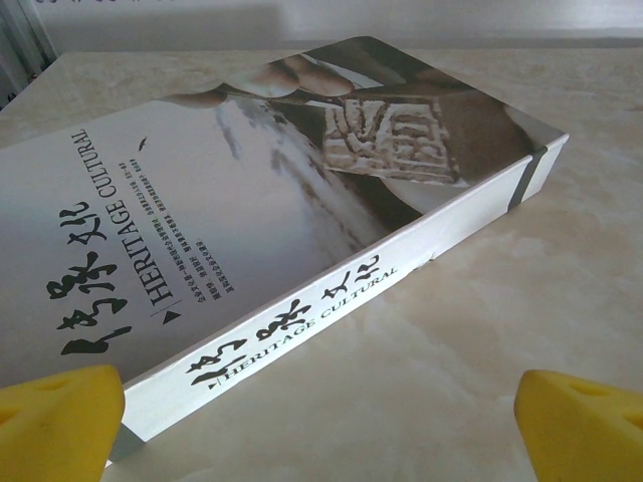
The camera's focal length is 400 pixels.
How far is the spot at pixel (16, 19) from me, looking through this camera? Measure in m. No need to be exact.
=> 0.38
How far away from the viewer does the spot at pixel (582, 418) sit? Measure in m. No need to be exact.
=> 0.07
How far from the camera would you say the spot at pixel (128, 15) is? Measure in m. No need to be exact.
=> 0.39
In this picture, how far from the camera is the printed booklet at pixel (300, 200)? Measure in m. No need to be exact.
=> 0.18
